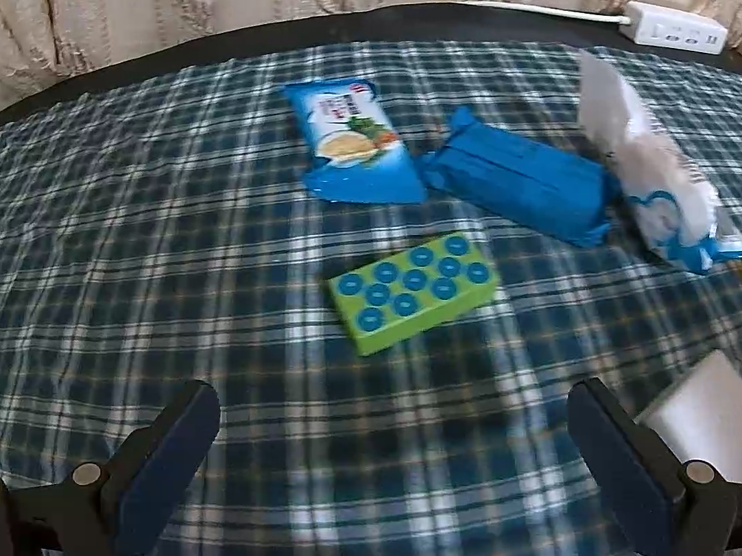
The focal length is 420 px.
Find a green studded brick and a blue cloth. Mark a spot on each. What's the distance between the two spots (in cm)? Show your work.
Green studded brick: at (417, 290), depth ~ 15.7 cm
Blue cloth: at (405, 506), depth ~ 12.0 cm
Gap across the image ~ 6.9 cm
Depth gap = 15.7 - 12.0 = 3.7 cm
Total distance = sqrt(gap across the image**2 + depth gap**2) = sqrt(6.9**2 + 3.7**2) = 7.8 cm
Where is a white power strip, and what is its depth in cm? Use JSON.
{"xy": [653, 27], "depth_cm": 35.7}
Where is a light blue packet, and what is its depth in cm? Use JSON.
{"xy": [363, 162], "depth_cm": 19.4}
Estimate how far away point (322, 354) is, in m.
0.155
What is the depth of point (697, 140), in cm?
25.5
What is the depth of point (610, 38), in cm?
36.6
